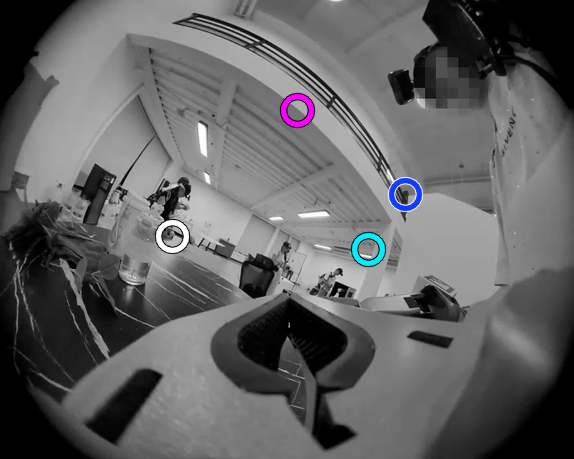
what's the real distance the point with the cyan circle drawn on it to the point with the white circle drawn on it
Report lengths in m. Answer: 5.04 m.
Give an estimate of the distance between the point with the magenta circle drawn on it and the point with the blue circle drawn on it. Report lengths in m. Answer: 3.79 m.
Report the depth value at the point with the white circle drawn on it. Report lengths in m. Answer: 1.62 m.
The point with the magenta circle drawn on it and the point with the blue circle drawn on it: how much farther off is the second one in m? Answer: 1.92 m.
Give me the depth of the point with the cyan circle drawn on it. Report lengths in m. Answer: 4.11 m.
